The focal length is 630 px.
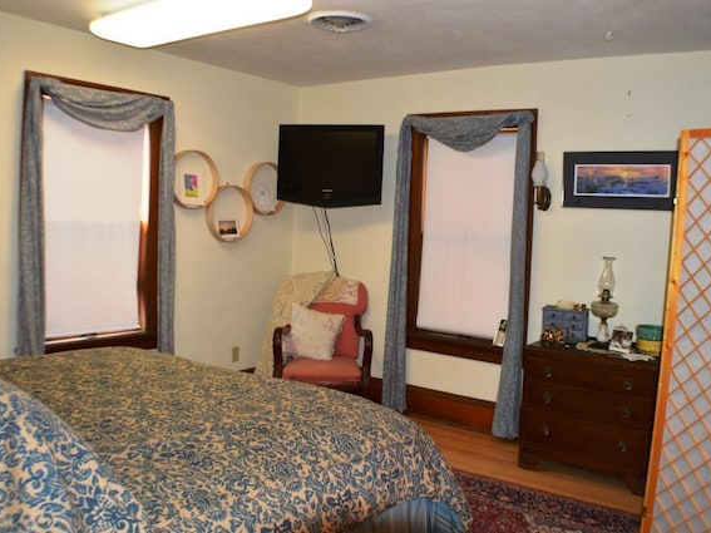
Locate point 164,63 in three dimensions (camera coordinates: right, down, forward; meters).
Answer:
(-1.30, -1.38, 4.34)

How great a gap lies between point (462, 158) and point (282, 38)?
1.55 metres

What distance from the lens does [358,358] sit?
196 inches

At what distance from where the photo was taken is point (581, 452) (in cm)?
364

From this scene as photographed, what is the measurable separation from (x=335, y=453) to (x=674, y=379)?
5.32 feet

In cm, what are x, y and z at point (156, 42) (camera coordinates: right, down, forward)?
(-106, -120, 341)

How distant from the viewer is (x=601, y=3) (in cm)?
288

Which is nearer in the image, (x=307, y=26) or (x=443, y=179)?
(x=307, y=26)

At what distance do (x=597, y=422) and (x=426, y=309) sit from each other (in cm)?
158

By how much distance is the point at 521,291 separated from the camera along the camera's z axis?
418cm

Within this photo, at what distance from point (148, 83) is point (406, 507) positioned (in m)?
3.26

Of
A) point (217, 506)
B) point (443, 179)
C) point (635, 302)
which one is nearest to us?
point (217, 506)

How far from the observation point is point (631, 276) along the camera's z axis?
153 inches

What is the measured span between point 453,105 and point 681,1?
188 cm

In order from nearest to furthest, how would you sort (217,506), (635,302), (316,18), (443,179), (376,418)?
(217,506), (376,418), (316,18), (635,302), (443,179)

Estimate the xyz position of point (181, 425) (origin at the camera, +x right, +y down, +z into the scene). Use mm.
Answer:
(-599, 548, 2195)

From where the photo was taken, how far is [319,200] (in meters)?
4.72

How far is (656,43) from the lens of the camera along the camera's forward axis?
351 cm

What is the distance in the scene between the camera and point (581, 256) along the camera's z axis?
4.05 m

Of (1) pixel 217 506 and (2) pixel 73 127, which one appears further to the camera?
(2) pixel 73 127

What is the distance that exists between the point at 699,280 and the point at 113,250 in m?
3.47

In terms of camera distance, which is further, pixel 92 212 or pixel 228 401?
pixel 92 212

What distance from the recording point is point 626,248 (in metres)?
3.90
